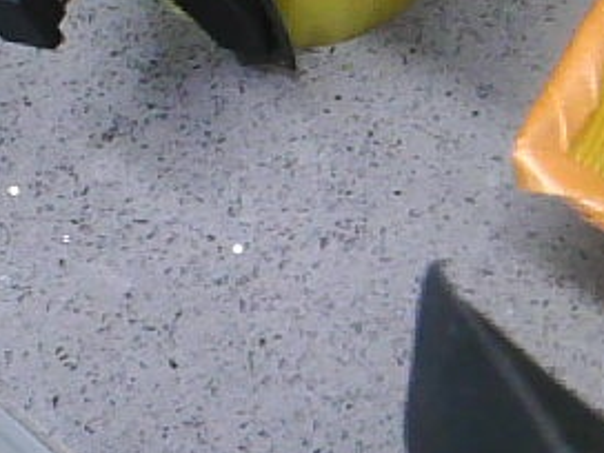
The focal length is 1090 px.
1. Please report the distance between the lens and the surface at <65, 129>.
approx. 346 mm
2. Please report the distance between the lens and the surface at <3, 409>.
approx. 311 mm
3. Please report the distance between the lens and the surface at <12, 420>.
approx. 310 mm
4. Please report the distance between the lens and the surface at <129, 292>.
approx. 325 mm
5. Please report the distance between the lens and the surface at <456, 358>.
approx. 103 mm
